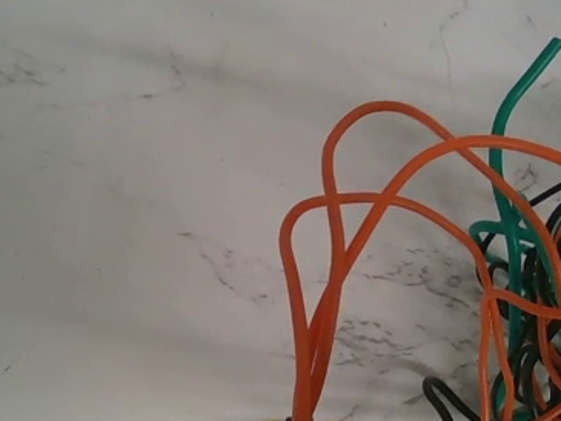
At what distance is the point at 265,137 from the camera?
0.567 ft

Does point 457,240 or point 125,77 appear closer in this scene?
point 125,77

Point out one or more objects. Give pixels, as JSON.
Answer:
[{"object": "orange cable", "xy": [335, 258]}]

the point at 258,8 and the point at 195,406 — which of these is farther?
the point at 258,8

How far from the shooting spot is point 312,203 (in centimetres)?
16.9

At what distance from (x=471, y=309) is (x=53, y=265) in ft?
0.410

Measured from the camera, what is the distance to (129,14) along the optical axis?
16.5 cm

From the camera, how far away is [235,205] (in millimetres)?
167

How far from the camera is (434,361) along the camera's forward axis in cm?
18.1

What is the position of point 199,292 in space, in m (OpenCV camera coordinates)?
(-0.022, 0.022, 0.161)

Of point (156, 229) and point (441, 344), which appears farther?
point (441, 344)

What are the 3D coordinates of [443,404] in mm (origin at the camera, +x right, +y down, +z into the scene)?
(50, 60, 178)

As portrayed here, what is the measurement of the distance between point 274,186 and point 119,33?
0.189 feet

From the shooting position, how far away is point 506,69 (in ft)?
0.672

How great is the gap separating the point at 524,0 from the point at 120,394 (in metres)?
0.183

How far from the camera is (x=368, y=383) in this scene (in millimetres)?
173

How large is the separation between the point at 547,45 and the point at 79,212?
0.162 m

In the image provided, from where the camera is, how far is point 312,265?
0.565 feet
